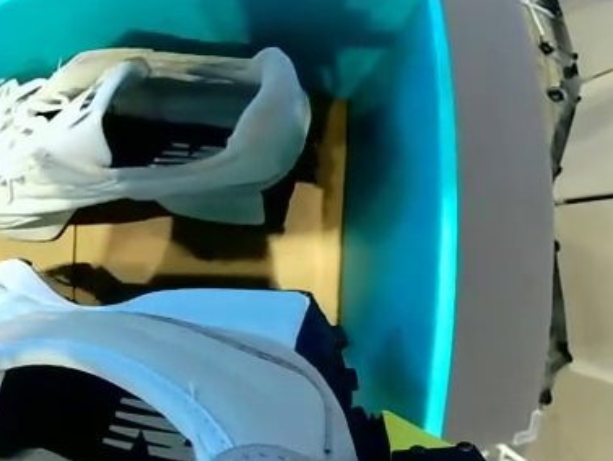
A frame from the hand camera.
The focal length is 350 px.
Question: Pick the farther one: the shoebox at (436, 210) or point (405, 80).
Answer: Point (405, 80) is the more distant one.

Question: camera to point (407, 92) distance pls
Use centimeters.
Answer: 15.9 centimeters from the camera.

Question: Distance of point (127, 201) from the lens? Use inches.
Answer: Somewhere near 9.2 inches.

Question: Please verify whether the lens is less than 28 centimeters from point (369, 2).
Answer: yes

